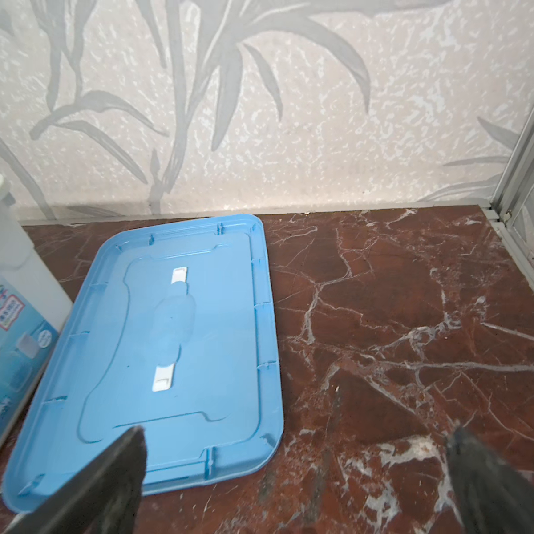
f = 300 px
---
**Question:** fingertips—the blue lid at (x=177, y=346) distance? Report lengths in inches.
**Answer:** 11.1 inches.

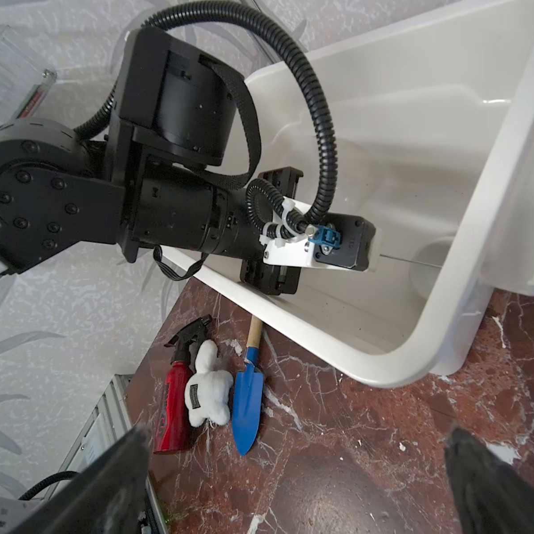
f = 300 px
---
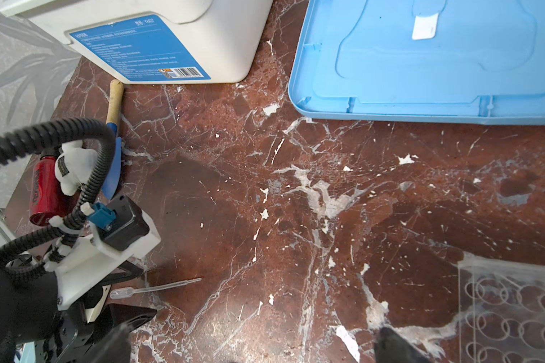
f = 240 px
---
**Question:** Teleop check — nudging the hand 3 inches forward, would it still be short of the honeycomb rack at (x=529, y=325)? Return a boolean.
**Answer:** False

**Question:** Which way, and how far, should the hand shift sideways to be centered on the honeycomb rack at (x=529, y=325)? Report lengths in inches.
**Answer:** Right 7.4 inches.

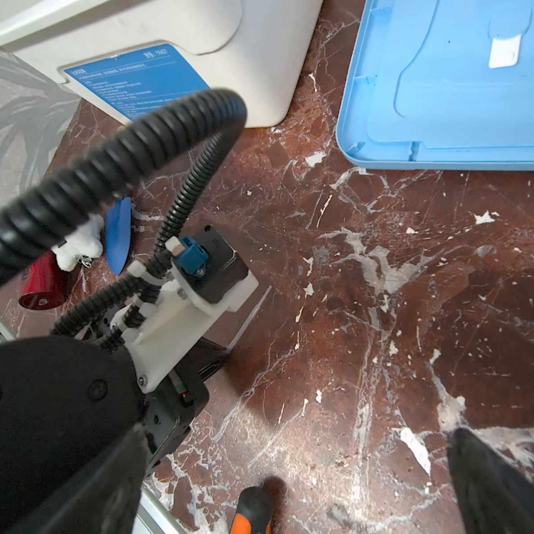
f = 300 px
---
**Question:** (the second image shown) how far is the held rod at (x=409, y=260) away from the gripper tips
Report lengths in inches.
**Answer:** 11.0 inches.

